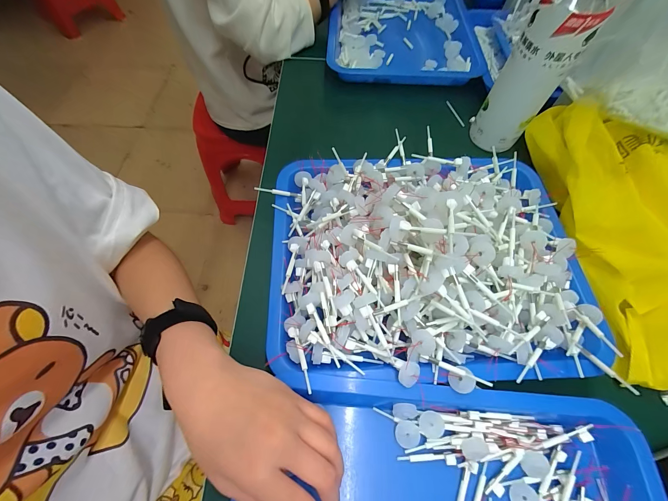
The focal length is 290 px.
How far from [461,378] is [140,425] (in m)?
0.382

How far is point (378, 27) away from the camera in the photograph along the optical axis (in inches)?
22.96

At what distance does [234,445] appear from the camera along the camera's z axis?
0.187 metres

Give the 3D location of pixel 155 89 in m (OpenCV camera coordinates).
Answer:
(-1.070, -0.962, 1.702)

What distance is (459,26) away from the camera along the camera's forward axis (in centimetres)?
55.5

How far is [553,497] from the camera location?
237 millimetres

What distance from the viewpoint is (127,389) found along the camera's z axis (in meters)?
0.356

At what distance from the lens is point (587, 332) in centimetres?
27.2

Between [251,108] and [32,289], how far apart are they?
615mm

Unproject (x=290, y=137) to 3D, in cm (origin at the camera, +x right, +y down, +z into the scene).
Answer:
(-9.2, -23.9, 60.3)

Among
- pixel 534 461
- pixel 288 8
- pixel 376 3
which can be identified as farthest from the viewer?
pixel 376 3

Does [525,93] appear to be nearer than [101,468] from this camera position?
No

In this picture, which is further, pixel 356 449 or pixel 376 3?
pixel 376 3

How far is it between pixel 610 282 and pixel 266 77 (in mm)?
777

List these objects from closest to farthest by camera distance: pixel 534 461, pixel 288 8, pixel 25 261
pixel 25 261 < pixel 534 461 < pixel 288 8

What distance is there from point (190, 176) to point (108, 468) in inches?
53.26

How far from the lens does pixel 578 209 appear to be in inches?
12.38

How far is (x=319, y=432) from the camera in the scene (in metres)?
0.216

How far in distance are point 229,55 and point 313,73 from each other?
23.5 cm

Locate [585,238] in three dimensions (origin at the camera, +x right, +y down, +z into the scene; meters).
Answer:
(0.275, -0.014, 0.312)

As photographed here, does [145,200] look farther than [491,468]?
Yes

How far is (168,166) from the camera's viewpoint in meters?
1.442

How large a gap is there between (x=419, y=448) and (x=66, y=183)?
0.388m
